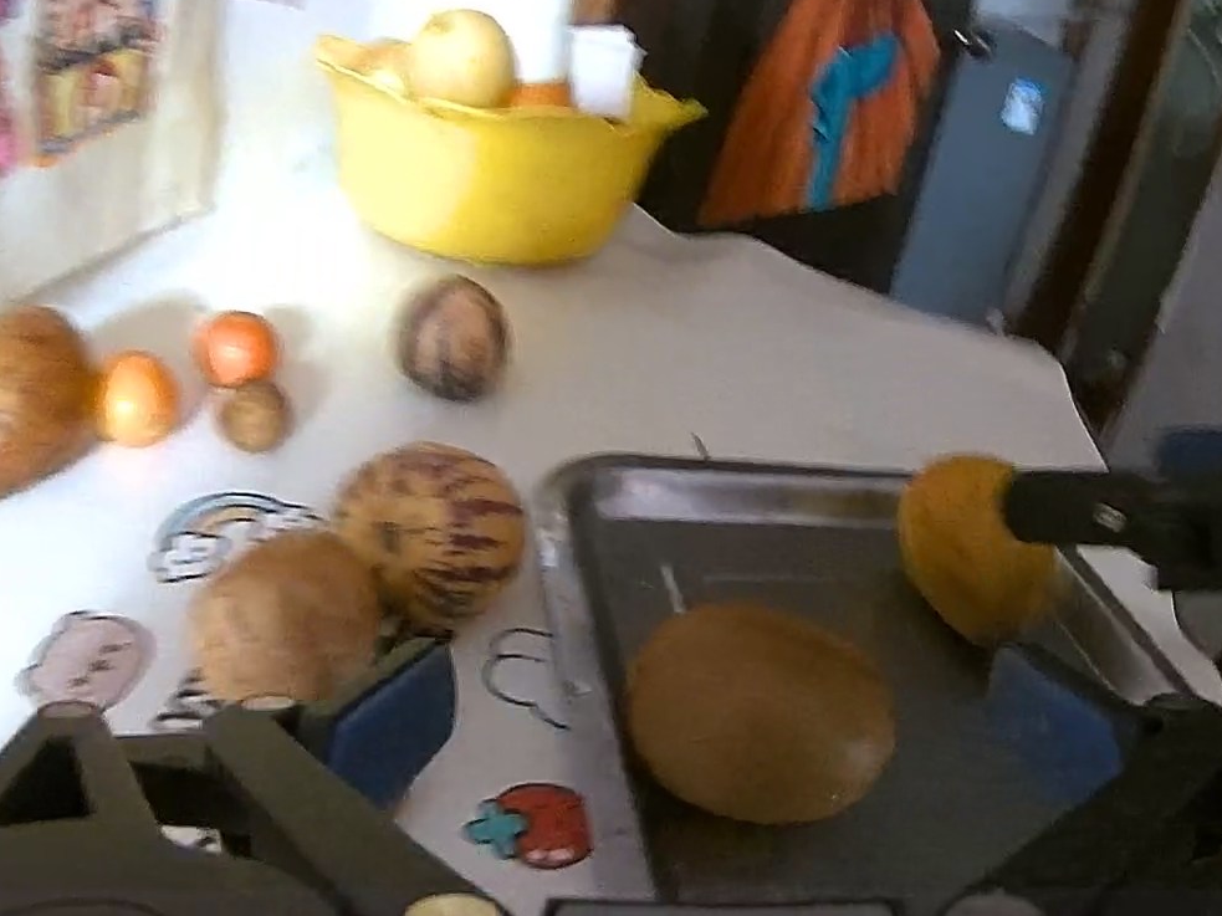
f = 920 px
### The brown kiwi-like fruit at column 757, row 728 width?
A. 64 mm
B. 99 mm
A

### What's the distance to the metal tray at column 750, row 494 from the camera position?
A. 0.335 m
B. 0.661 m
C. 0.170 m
A

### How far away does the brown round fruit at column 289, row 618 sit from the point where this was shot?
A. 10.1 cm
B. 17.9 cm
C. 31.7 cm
B

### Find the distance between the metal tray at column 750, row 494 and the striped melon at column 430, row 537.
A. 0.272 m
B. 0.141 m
B

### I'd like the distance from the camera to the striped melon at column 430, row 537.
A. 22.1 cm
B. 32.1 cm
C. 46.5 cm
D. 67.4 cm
A

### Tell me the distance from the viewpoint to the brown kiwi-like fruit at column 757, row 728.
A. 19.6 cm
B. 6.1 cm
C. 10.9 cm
A

